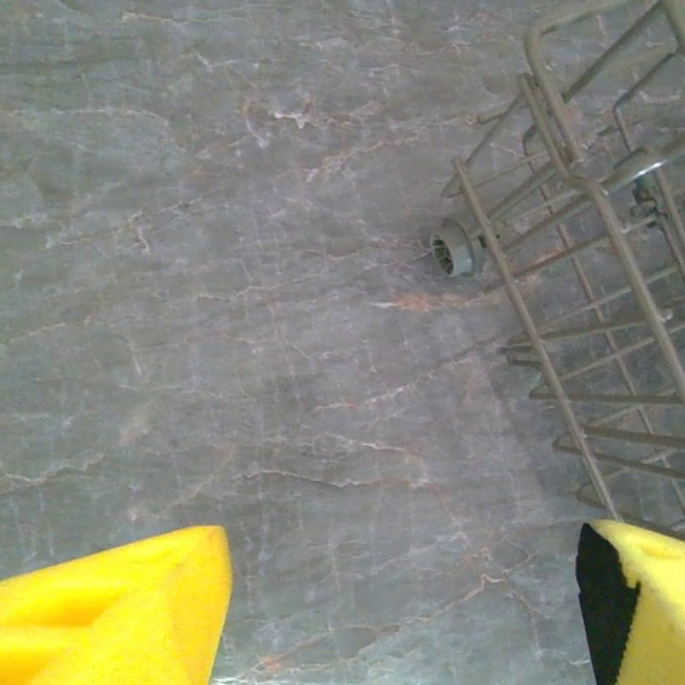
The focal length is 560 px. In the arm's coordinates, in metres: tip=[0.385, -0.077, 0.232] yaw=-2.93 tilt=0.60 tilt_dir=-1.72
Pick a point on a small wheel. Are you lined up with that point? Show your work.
Small wheel: pixel (451, 253)
Spot straight below the gripper: (312, 452)
Offset right in the picture ~ 0.068 m
Offset up in the picture ~ 0.103 m
Picture right, in the arm's axes = (cos(yaw), sin(yaw)) = (cos(-2.93), sin(-2.93)) = (-0.978, -0.210)
Picture up, in the arm's axes = (-sin(yaw), cos(yaw)) = (0.210, -0.978)
Move = offset right * picture right + offset up * picture up = 0.068 * (-0.978, -0.210) + 0.103 * (0.210, -0.978) = (-0.045, -0.115) m
Target = tip + move = (0.385, -0.077) + (-0.045, -0.115) = (0.340, -0.192) m
Distance to move = sqrt((-0.045)**2 + (-0.115)**2) = 0.123 m
Lined up (within 0.02 m)? 0.123 >= 0.02, so no
